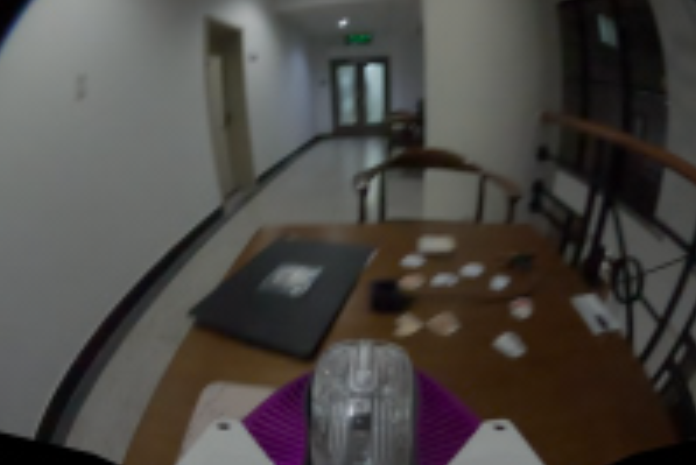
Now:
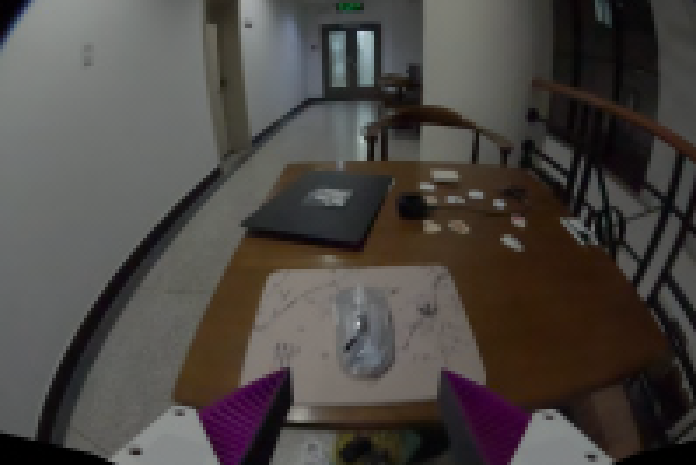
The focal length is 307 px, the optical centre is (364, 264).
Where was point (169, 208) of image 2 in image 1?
[167, 248]
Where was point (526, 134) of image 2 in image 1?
[536, 174]
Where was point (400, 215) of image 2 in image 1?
[372, 305]
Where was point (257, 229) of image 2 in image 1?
[204, 320]
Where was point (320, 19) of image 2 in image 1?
[328, 52]
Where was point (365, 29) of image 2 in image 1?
[374, 62]
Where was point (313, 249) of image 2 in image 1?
[259, 356]
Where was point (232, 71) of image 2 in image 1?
[236, 107]
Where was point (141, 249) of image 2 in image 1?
[136, 291]
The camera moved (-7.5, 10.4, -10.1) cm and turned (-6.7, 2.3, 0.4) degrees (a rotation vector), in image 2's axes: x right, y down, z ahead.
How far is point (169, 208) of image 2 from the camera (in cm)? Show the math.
Same point in image 1: (167, 248)
Lens distortion: too large to triangulate
Estimated depth ≈ 202.3 cm
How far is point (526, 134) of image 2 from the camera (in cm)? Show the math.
Same point in image 1: (536, 174)
Lens distortion: too large to triangulate
Estimated depth ≈ 149.2 cm
